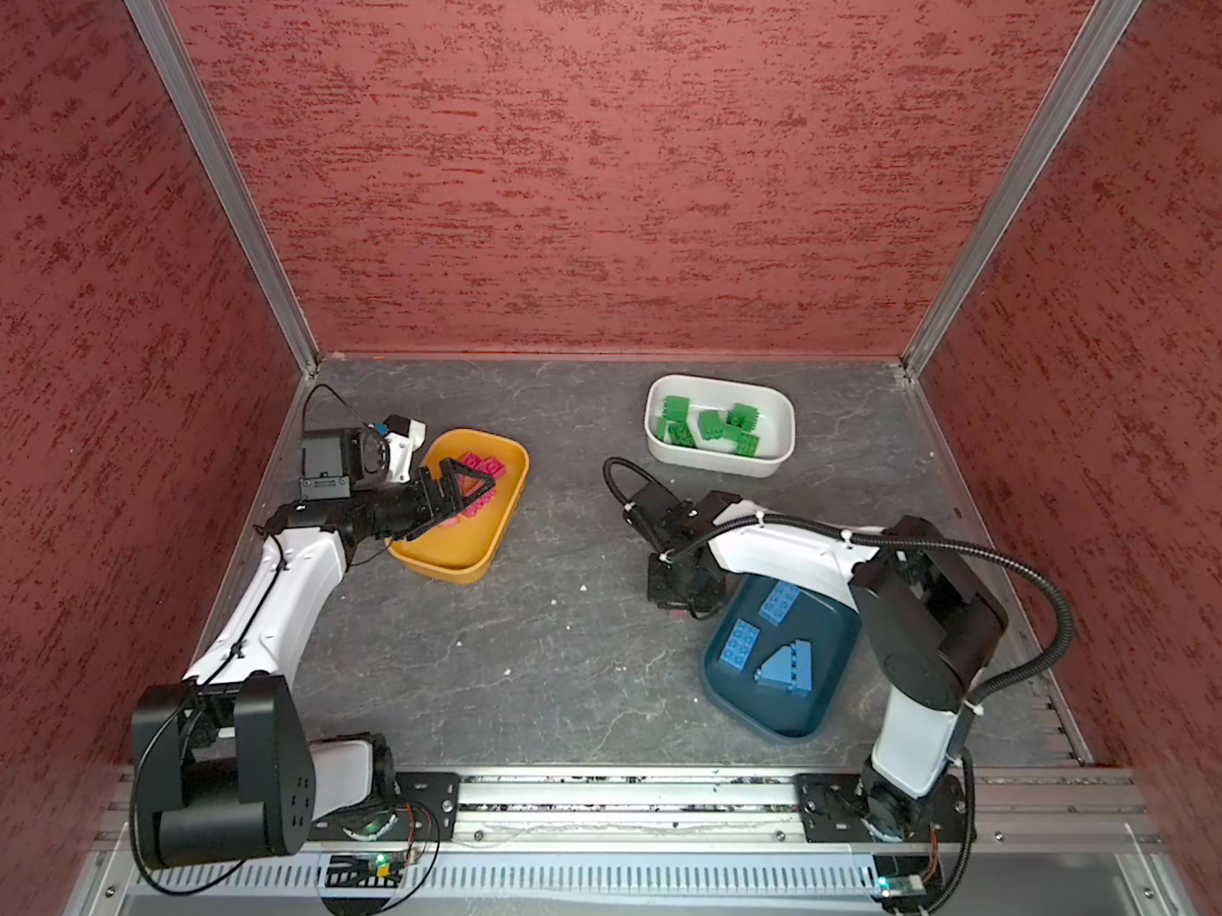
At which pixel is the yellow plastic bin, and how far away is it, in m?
(478, 541), 1.002 m
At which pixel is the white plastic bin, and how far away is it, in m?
(776, 430), 1.132 m
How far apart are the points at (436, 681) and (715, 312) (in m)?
0.792
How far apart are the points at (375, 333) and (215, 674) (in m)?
0.894
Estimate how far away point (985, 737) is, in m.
0.822
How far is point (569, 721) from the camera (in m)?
0.818
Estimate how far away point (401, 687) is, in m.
0.846
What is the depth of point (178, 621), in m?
0.875
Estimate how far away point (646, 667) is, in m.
0.865
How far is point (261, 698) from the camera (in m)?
0.418
